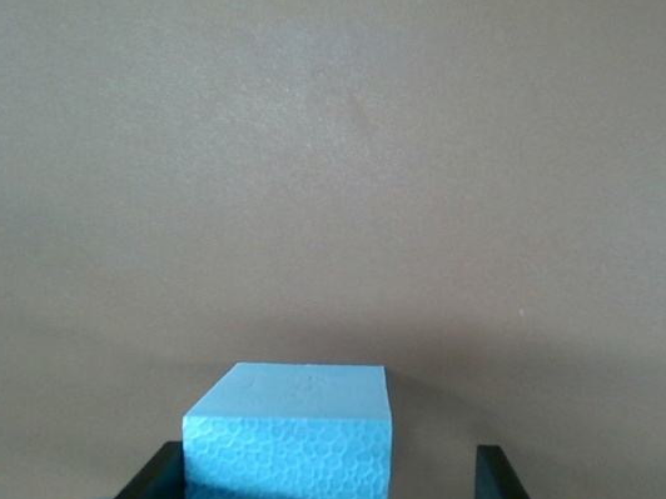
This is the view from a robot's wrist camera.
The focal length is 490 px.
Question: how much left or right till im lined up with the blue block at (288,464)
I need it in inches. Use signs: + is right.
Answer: -0.5

